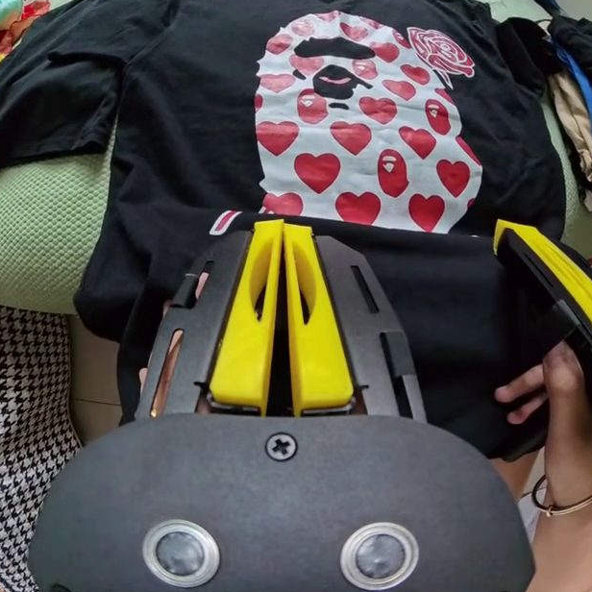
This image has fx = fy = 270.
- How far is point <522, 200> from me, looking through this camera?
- 25.4 cm
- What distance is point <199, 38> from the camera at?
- 22.1 cm
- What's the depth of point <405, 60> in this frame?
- 25.0 cm
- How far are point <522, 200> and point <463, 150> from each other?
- 10.6 cm
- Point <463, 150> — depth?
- 24.2 cm
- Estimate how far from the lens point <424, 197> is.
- 24.4 cm
